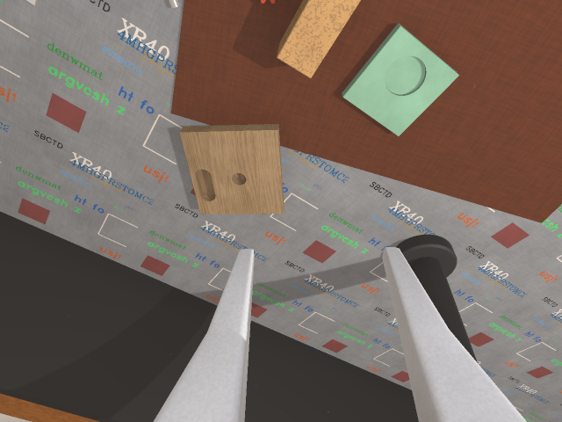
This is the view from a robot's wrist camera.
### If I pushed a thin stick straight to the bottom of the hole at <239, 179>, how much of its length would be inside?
0.012 metres

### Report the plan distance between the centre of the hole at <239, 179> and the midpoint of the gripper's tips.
0.195 metres

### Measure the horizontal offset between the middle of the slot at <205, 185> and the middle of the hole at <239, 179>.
0.045 metres

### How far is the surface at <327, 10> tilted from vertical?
90°

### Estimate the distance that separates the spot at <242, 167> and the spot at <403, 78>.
0.204 metres

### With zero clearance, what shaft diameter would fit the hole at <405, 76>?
0.040 metres

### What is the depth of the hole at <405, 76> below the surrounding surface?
0.004 metres

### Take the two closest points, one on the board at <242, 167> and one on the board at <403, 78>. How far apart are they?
0.078 metres

